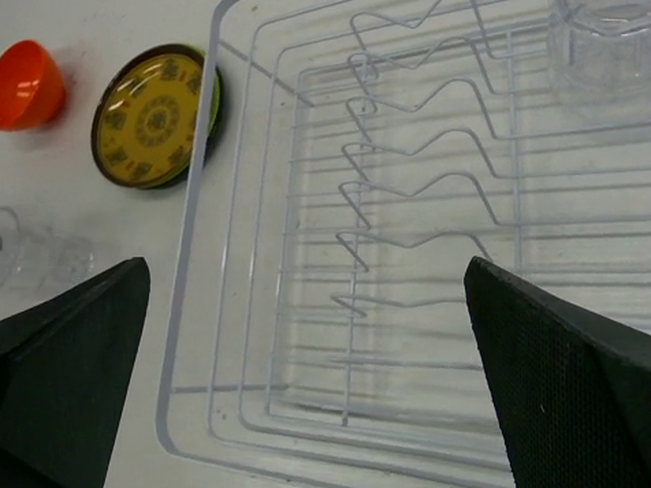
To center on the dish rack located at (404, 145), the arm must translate right.
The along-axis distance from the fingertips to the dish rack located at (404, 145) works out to 0.21m.
